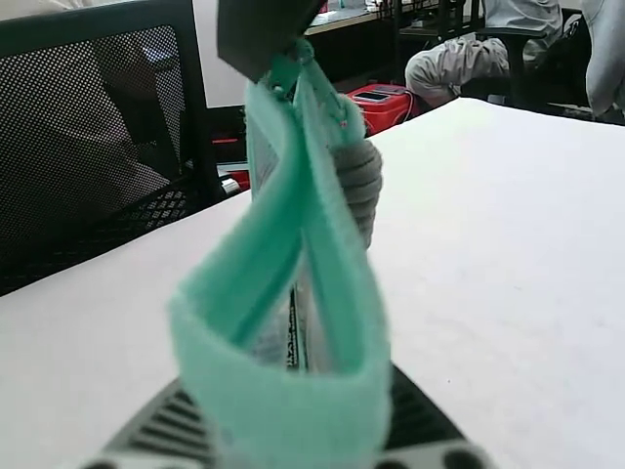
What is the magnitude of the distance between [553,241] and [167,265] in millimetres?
344

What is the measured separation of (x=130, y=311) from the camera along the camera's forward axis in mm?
354

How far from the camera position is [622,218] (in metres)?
0.406

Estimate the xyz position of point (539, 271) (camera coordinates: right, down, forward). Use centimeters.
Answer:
(18.8, 2.6, 36.4)

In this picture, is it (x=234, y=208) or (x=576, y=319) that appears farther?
(x=234, y=208)

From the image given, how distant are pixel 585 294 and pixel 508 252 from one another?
0.234 ft

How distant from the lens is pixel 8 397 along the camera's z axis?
0.306 meters

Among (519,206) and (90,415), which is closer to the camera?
(90,415)

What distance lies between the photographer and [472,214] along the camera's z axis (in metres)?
0.446

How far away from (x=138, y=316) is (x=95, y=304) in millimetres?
52

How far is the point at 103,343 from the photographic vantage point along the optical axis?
330 mm

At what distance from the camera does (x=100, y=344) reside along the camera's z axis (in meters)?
0.330

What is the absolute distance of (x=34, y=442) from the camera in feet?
0.888

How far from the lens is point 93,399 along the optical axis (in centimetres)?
28.9

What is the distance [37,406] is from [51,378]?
0.91 inches

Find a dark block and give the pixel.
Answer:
[266, 34]

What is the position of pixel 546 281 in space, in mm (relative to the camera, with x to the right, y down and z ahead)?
(187, 34, 352)

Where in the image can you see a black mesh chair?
[93, 155]
